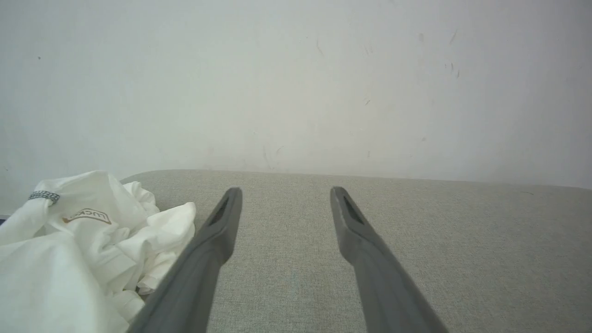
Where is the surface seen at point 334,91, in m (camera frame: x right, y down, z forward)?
(0.091, -0.159, 0.507)

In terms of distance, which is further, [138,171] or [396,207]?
[138,171]

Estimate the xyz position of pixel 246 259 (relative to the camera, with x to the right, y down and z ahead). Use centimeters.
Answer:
(-5.4, 11.3, 26.4)

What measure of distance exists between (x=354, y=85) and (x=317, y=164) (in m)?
0.22

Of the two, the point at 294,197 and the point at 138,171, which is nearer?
the point at 294,197

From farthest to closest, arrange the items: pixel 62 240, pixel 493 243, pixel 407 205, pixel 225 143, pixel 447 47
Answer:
pixel 225 143
pixel 447 47
pixel 407 205
pixel 493 243
pixel 62 240

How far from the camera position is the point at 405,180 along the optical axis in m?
0.46

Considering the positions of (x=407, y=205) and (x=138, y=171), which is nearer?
(x=407, y=205)

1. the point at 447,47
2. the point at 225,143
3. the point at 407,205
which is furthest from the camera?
the point at 225,143

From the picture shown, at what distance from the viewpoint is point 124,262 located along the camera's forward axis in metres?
0.20

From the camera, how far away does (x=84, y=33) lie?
473mm

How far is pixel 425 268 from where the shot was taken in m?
0.25

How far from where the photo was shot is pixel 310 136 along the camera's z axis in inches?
22.28

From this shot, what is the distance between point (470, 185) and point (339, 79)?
0.35m

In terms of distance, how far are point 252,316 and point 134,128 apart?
577 mm

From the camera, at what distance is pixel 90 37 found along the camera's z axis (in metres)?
0.48

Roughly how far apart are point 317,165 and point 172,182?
13.59 inches

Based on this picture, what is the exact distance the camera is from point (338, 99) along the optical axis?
20.27 inches

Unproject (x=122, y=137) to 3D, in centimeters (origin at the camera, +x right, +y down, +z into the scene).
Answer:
(-45.6, -6.7, 59.7)

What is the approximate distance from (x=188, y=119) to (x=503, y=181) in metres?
0.85

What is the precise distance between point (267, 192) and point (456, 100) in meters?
0.47

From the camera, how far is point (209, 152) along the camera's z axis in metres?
0.60

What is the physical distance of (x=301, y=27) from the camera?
44.6 cm
